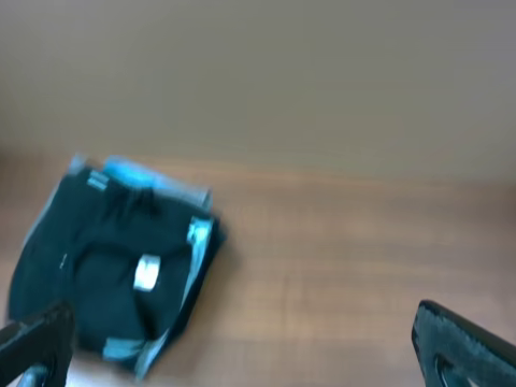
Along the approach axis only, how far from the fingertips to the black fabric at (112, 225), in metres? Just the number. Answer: 0.298
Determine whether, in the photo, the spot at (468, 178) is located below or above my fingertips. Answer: above
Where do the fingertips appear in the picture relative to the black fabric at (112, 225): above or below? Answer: below
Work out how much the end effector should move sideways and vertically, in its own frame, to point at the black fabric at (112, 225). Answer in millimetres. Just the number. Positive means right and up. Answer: (-168, -151)
